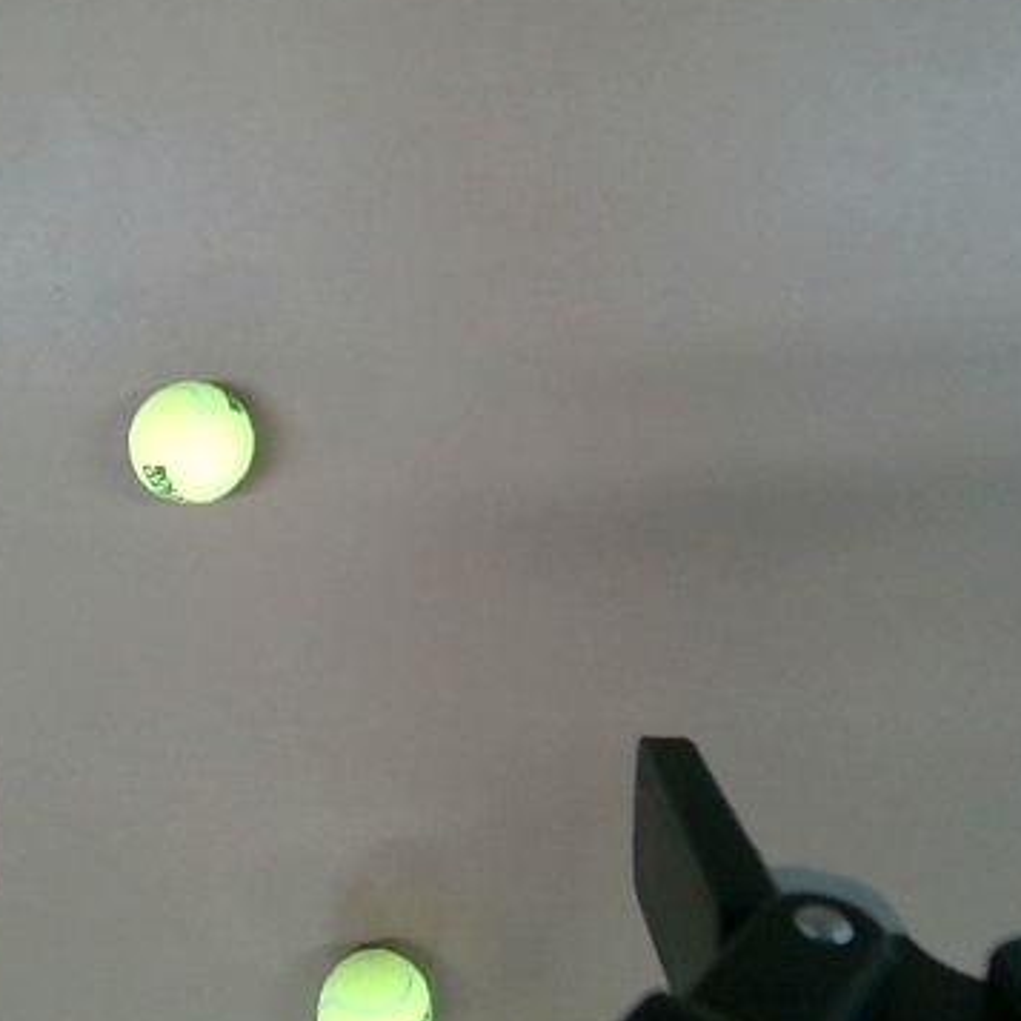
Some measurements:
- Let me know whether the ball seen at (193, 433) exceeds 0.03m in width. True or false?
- True
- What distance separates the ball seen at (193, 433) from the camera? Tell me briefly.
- Measured from the camera, the ball seen at (193, 433) is 0.596m away.
